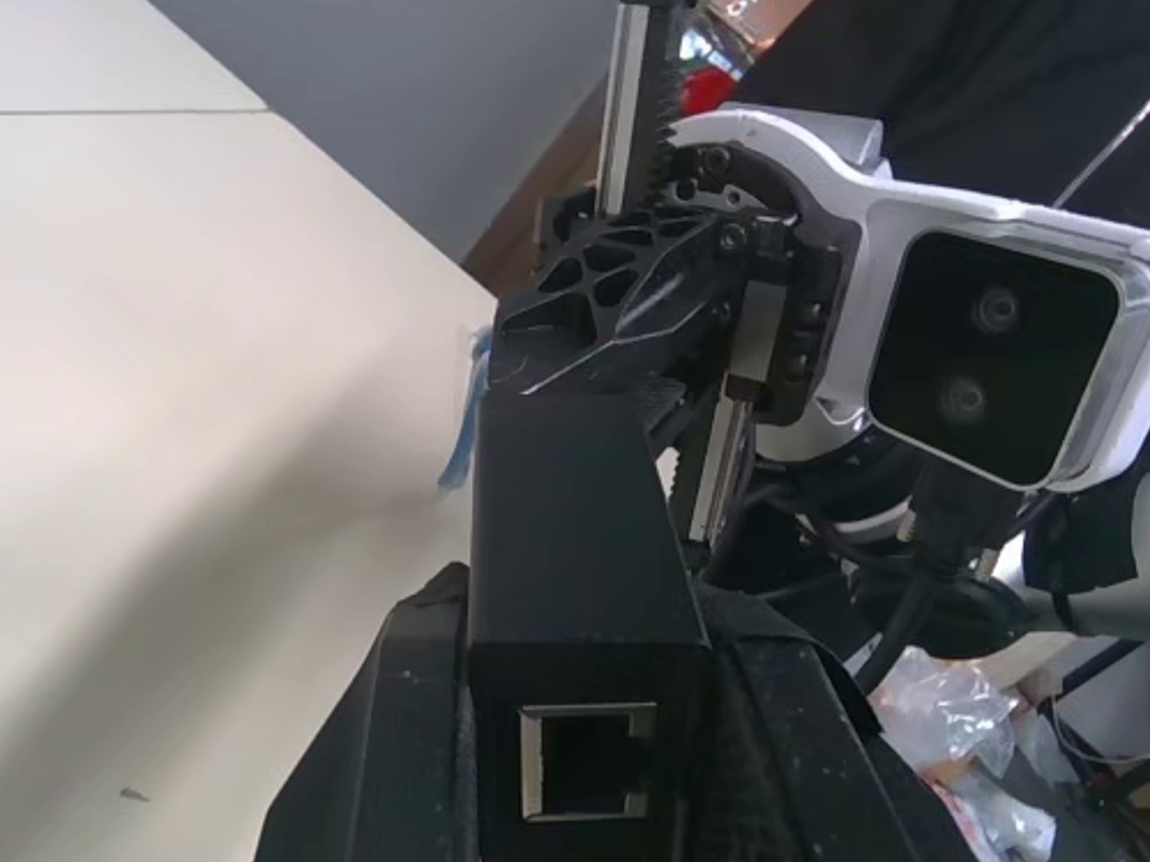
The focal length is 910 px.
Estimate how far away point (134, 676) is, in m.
0.237
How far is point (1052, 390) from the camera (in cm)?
14.4
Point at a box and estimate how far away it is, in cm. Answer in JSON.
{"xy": [581, 731], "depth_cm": 7.4}
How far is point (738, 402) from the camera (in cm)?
18.0
